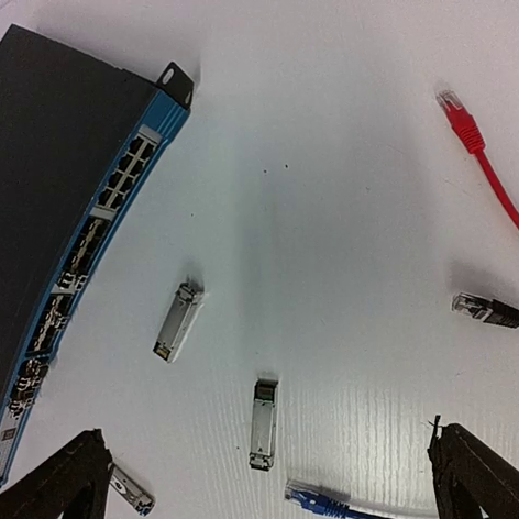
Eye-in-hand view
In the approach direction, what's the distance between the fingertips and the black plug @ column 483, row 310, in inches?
3.7 inches.
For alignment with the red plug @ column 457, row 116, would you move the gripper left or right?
Hmm, right.
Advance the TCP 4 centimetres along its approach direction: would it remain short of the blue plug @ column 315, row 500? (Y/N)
Y
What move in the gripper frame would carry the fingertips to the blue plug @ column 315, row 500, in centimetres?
Move 2.9 centimetres to the right, 13.8 centimetres down and 5.8 centimetres forward.
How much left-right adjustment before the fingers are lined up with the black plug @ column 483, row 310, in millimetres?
It's 119 millimetres to the right.
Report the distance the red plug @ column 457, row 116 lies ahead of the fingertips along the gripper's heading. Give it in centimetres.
15.9 centimetres in the pointing direction.
